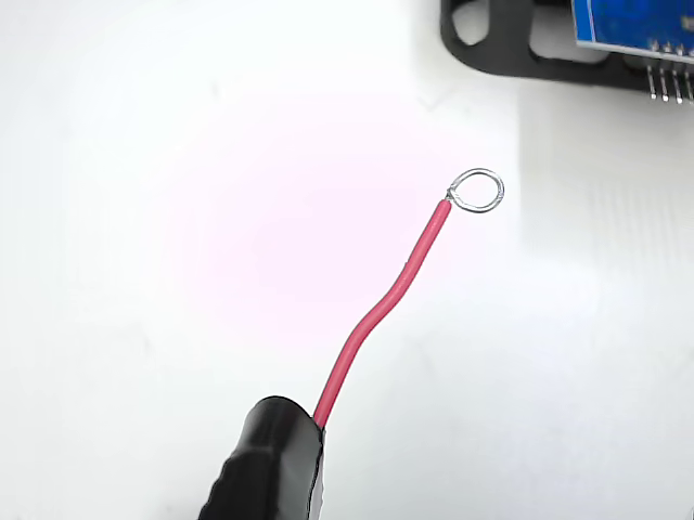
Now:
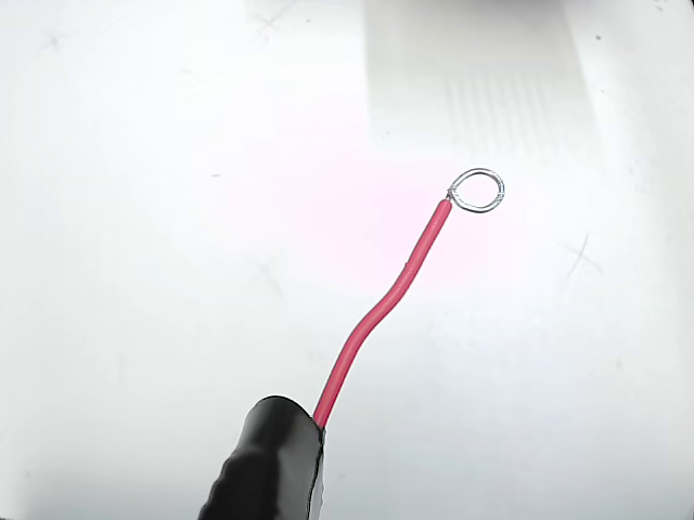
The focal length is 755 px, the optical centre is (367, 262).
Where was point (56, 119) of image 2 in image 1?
[222, 170]
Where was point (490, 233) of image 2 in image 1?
[621, 326]
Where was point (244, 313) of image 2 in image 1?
[399, 379]
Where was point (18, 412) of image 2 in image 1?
[168, 445]
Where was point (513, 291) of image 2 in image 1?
[635, 380]
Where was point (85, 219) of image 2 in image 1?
[249, 272]
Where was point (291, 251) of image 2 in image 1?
[446, 326]
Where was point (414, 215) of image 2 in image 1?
[558, 303]
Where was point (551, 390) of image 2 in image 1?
[657, 469]
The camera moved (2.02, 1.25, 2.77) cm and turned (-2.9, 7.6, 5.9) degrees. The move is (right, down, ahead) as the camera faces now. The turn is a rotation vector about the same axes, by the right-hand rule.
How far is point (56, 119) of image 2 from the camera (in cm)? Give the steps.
Match in image 1: (222, 170)
Lens distortion: too large to triangulate
Estimated depth ≈ 29.1 cm
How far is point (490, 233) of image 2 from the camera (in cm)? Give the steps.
Match in image 1: (621, 326)
Lens distortion: too large to triangulate
Estimated depth ≈ 26.5 cm
